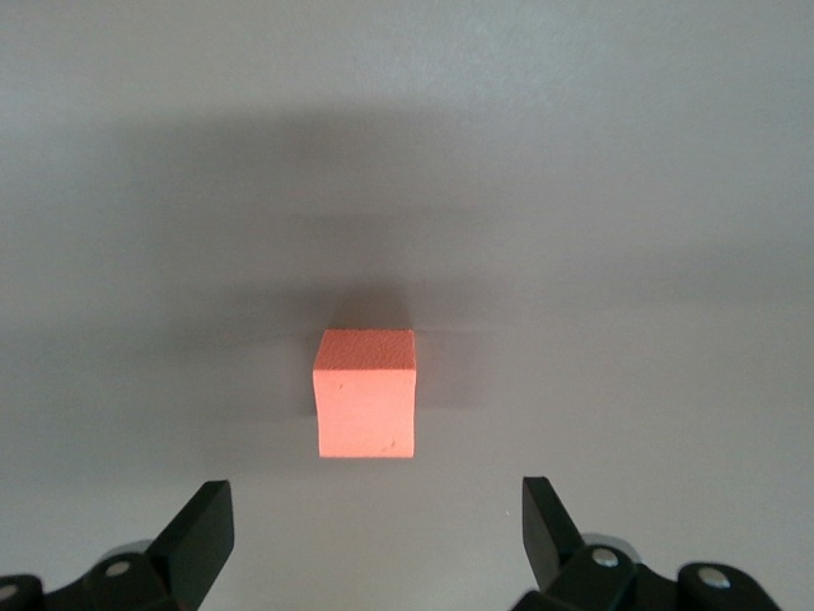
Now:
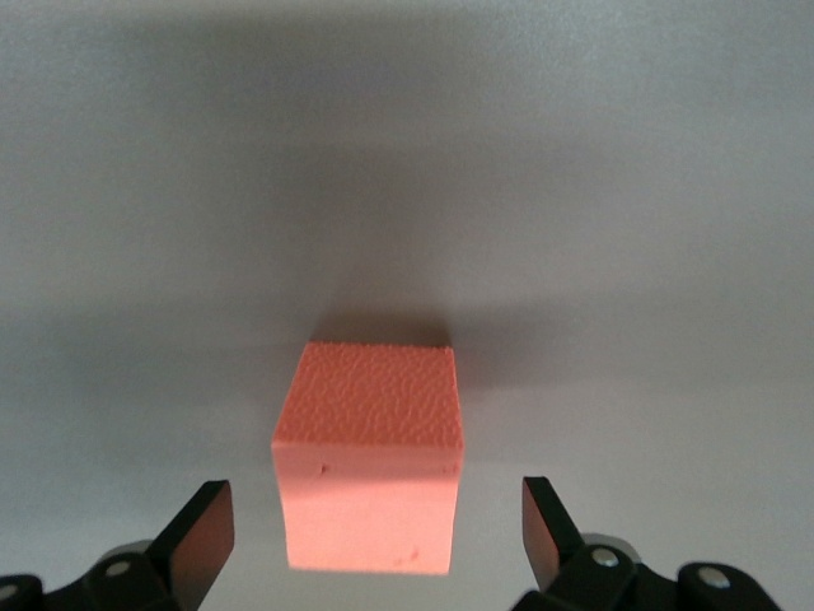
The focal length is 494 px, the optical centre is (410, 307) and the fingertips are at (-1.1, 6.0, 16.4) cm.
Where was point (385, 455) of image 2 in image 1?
[374, 376]
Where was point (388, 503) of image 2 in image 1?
[377, 406]
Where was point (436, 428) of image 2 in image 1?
[402, 362]
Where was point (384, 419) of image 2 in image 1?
[373, 360]
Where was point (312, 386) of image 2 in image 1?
[331, 348]
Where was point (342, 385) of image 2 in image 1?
[349, 347]
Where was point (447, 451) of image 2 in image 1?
[406, 372]
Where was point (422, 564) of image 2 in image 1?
[398, 450]
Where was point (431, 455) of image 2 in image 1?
[399, 375]
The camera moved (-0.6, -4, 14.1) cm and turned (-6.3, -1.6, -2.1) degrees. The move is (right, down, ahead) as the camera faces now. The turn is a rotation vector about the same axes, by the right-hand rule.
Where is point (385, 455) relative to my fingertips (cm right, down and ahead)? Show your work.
In image 1: (374, 376)
Lens distortion: small
Without the rotation = (374, 376) rotated by (6.3, 1.6, 2.1) degrees = (387, 320)
Shift in y = 320 - 455 = -135 px
Pixels from centre = 320 - 307 = 13 px
Depth = (focal length * move down - pixels from centre * move ahead) / shift = (494 * (-4) - 13 * 14.1) / (-135) = (-1976 - 183.3) / (-135) = -2159.3 / (-135) = 16.0 cm
Right of the camera = (x - centre x) * depth / focal length = (385 - 410) * 16.0 / 494 = -0.8 cm
Down from the camera = (y - centre y) * depth / focal length = (455 - 307) * 16.0 / 494 = 4.8 cm
Offset = (right, down, depth) - fingertips = (-0.8, 4.8, 16.0) - (-1.1, 6.0, 16.4) = (0.3, -1.2, -0.4) cm
Would the fingertips close on that exact spot? maybe
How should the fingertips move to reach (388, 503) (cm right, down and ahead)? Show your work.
In image 1: (377, 406)
Lens distortion: small
Without the rotation = (377, 406) rotated by (6.3, 1.6, 2.1) degrees = (389, 349)
Shift in y = 349 - 503 = -154 px
Pixels from centre = 349 - 307 = 42 px
Depth = (focal length * move down - pixels from centre * move ahead) / shift = (494 * (-4) - 42 * 14.1) / (-154) = (-1976 - 592.2) / (-154) = -2568.2 / (-154) = 16.7 cm
Right of the camera = (x - centre x) * depth / focal length = (388 - 410) * 16.7 / 494 = -0.7 cm
Down from the camera = (y - centre y) * depth / focal length = (503 - 307) * 16.7 / 494 = 6.6 cm
Offset = (right, down, depth) - fingertips = (-0.7, 6.6, 16.7) - (-1.1, 6.0, 16.4) = (0.4, 0.6, 0.3) cm
Would the fingertips close on that exact spot? yes
